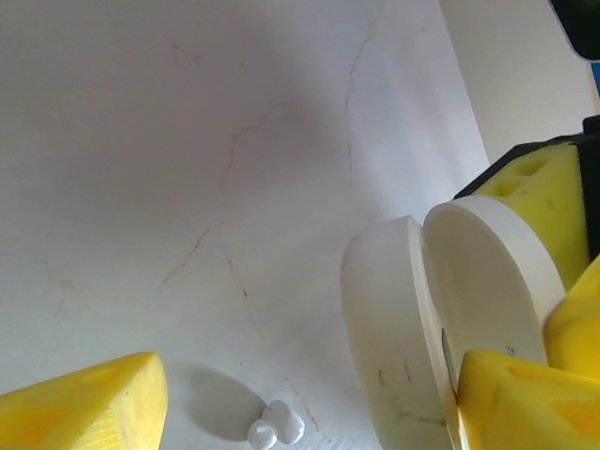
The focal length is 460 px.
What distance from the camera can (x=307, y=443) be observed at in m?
0.23

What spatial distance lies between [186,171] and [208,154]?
1.6 centimetres

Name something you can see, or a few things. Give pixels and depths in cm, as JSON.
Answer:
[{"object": "white charging case", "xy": [397, 360], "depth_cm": 8.8}]

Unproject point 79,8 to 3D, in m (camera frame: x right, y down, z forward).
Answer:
(-0.086, -0.084, 0.175)

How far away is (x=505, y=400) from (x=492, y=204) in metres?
0.04

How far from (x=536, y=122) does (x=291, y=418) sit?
52.1 centimetres

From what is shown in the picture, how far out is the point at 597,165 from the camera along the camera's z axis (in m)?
0.14

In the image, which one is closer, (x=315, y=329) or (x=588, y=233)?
(x=588, y=233)

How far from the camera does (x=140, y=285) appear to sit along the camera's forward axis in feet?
0.58

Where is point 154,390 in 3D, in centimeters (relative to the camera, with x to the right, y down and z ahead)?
(-2.8, 3.2, 9.0)

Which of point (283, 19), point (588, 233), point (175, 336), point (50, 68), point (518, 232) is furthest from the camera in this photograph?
point (283, 19)

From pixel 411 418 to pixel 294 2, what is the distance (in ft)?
0.90

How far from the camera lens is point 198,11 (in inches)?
8.85

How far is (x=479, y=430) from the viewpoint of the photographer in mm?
86

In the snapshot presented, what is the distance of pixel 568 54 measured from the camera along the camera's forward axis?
0.53 m

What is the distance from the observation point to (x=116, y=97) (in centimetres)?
18.2

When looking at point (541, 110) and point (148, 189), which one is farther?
point (541, 110)

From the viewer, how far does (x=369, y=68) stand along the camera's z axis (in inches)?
14.12
